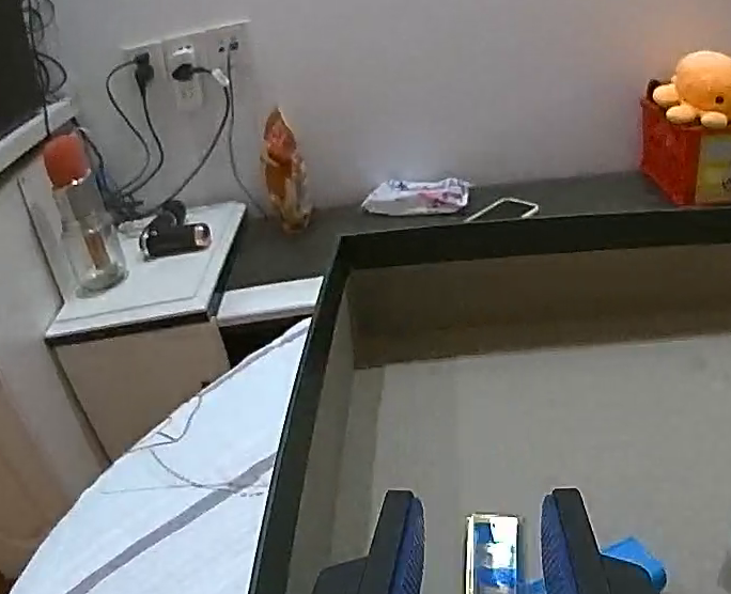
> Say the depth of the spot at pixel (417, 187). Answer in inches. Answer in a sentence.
Its depth is about 47.4 inches.
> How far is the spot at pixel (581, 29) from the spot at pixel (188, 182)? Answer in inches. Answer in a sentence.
They're about 31.1 inches apart.
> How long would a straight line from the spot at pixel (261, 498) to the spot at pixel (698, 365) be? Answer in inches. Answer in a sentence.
I'd say 7.4 inches.
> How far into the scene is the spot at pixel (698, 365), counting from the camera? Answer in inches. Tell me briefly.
Around 10.0 inches.
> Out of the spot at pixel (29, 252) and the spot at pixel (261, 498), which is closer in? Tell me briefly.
the spot at pixel (261, 498)
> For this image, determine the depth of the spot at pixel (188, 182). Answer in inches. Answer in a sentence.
The depth is 48.7 inches.
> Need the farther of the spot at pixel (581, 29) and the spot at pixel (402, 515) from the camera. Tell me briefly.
Farther: the spot at pixel (581, 29)
